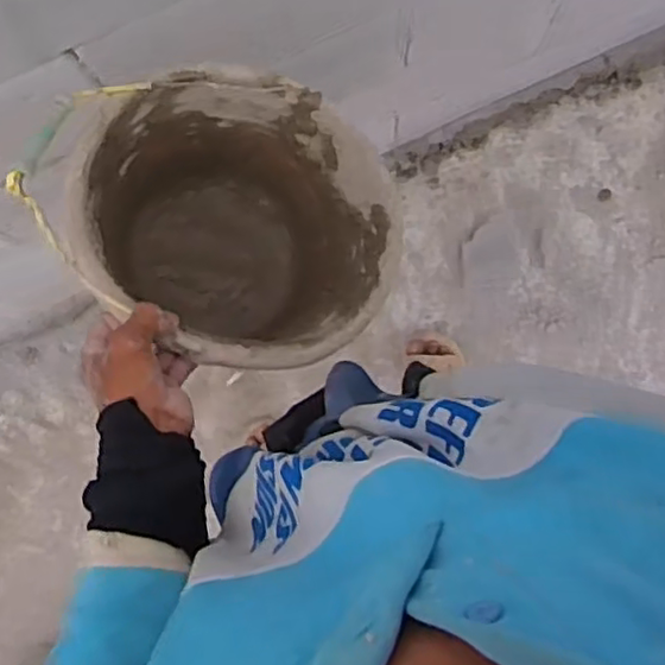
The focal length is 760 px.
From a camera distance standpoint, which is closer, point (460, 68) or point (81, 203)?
point (81, 203)

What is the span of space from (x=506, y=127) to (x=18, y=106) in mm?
988

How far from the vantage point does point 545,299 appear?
4.733ft

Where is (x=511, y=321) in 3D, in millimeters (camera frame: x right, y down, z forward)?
(339, -22, 1442)

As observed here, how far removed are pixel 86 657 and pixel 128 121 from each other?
0.412 m

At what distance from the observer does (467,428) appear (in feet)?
1.409

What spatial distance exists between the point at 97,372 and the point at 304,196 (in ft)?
1.014

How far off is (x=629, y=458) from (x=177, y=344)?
373mm

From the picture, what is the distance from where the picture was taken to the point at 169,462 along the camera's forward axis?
547 millimetres

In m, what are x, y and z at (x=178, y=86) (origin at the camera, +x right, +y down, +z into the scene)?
(-0.133, -0.213, 0.642)

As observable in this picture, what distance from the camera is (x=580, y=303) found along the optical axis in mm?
1442

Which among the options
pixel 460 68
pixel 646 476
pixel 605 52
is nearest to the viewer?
pixel 646 476

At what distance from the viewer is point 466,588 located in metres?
0.255

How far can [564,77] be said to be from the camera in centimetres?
142.0

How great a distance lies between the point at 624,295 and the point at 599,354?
0.409ft

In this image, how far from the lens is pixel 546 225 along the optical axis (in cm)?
145.9

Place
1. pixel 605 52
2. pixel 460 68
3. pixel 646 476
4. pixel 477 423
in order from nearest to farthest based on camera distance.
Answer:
1. pixel 646 476
2. pixel 477 423
3. pixel 460 68
4. pixel 605 52

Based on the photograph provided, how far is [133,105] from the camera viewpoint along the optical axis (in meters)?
0.631

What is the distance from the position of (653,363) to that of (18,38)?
1.223 meters

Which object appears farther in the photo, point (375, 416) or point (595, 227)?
point (595, 227)

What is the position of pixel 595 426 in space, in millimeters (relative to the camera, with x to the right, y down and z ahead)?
(127, 45, 372)

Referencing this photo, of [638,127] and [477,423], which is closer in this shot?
[477,423]

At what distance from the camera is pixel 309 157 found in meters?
0.726
